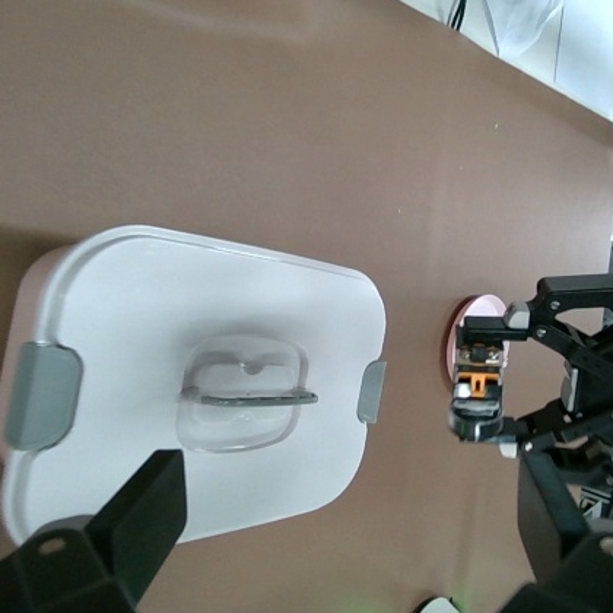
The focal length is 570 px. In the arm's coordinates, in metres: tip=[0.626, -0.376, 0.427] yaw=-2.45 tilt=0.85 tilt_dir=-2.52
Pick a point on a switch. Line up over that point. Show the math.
Switch: at (477, 384)
Where the gripper would land: (31, 332)
Gap right in the image: about 0.181 m
Gap up in the image: about -0.037 m
Image right, in the arm's axes = (cos(yaw), sin(yaw)) = (cos(-2.45), sin(-2.45)) = (-0.770, -0.638)
Image up, in the arm's axes = (-sin(yaw), cos(yaw)) = (0.638, -0.770)
Move = gap right * image right + gap up * image up = 0.181 * (-0.770, -0.638) + (-0.037) * (0.638, -0.770) = (-0.163, -0.087) m
Goal = tip + move = (0.626, -0.376) + (-0.163, -0.087) = (0.463, -0.463) m
Length of the move = sqrt((-0.163)^2 + (-0.087)^2) = 0.185 m
Lined up before moving (within 0.02 m)? 0.185 >= 0.02, so no
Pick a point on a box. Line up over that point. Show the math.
Box: at (207, 279)
Where the gripper would land: (31, 332)
Gap right in the image: about 0.119 m
Gap up in the image: about 0.020 m
Image right, in the arm's axes = (cos(yaw), sin(yaw)) = (cos(-2.45), sin(-2.45)) = (-0.770, -0.638)
Image up, in the arm's axes = (-sin(yaw), cos(yaw)) = (0.638, -0.770)
Move = gap right * image right + gap up * image up = 0.119 * (-0.770, -0.638) + 0.020 * (0.638, -0.770) = (-0.079, -0.091) m
Goal = tip + move = (0.626, -0.376) + (-0.079, -0.091) = (0.547, -0.467) m
Length of the move = sqrt((-0.079)^2 + (-0.091)^2) = 0.121 m
Lined up before moving (within 0.02 m)? 0.121 >= 0.02, so no
